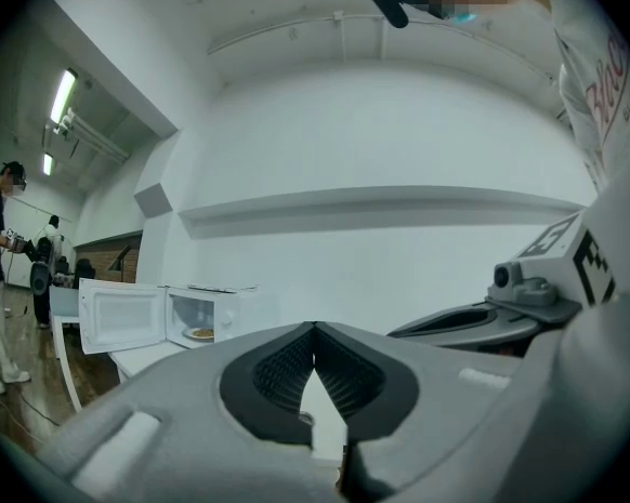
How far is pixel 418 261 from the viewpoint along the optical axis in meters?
0.755

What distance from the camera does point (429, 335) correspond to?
0.087 m

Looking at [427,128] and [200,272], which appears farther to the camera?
[200,272]

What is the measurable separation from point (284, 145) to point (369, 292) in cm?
93.4

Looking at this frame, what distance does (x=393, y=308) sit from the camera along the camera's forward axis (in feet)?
2.423

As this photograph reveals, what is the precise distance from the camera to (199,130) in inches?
38.78

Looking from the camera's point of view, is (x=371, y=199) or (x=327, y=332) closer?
(x=327, y=332)

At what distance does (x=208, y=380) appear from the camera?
4.4 centimetres

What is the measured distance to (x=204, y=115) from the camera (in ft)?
3.251

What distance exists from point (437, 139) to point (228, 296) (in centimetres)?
127.0

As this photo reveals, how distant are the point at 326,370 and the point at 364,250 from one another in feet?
2.521

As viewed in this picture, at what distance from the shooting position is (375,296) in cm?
76.5

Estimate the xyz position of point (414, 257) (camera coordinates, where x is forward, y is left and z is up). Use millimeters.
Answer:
(762, -509, -37)

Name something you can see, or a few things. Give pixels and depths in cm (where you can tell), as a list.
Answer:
- microwave (213, 315)
- food (199, 334): 56.4 cm

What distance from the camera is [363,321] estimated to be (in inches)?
29.61

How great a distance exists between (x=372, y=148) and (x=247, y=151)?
74.3 cm

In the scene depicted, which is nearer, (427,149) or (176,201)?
(427,149)

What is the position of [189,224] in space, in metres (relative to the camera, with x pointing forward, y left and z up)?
(1.002, 0.902, 0.187)
